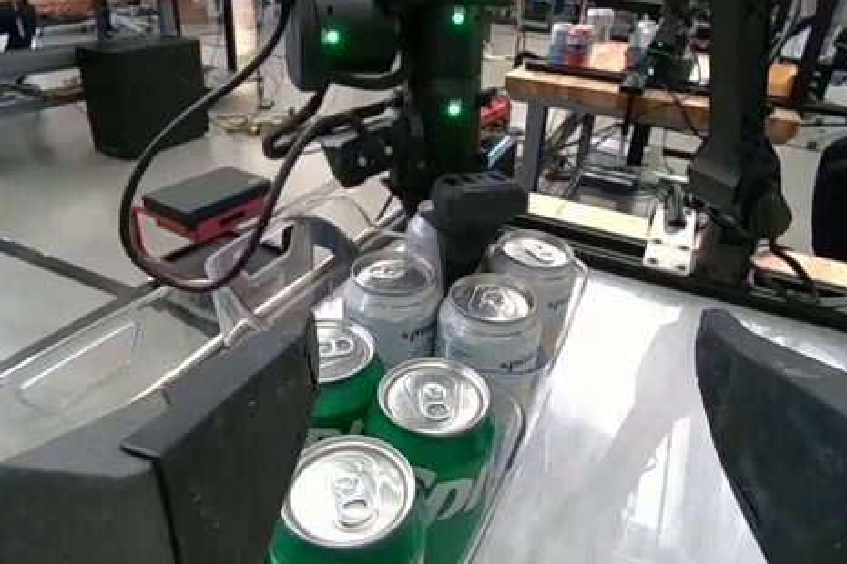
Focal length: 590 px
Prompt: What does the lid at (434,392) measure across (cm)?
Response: Best guess: 5.3 cm.

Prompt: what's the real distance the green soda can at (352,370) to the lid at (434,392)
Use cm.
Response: They're about 4.4 cm apart.

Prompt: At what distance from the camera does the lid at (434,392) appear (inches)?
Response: About 11.2 in from the camera.

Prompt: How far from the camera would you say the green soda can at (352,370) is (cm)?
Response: Around 29.6 cm.

